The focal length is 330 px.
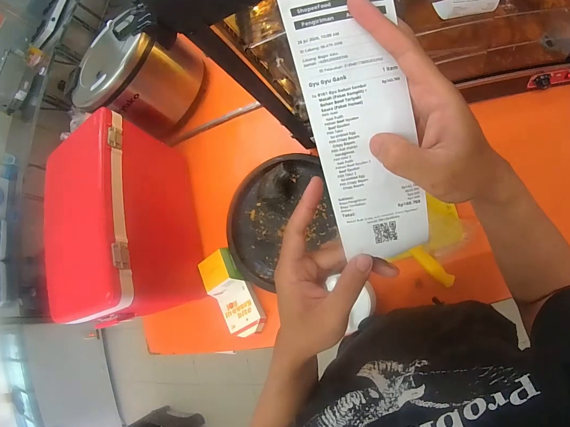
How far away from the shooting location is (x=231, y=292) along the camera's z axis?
86.0cm

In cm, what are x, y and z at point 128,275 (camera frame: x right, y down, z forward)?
(-33.1, 12.5, 62.8)

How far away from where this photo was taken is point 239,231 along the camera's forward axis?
87.3cm

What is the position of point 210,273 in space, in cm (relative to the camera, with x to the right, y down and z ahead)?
(-20.4, 16.0, 86.5)

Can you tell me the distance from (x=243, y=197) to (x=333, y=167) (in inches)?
25.54

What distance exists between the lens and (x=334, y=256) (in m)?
0.31

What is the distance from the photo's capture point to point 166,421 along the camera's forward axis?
169.1 centimetres

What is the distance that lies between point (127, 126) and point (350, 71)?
831mm

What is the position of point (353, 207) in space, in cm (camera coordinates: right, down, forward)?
(5.7, -0.5, 27.1)

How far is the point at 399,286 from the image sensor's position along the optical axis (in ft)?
2.37

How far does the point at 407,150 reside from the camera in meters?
0.20

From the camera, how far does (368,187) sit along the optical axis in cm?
26.1

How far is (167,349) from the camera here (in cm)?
95.6

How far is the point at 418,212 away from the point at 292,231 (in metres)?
0.11

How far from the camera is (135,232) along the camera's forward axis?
2.288 ft
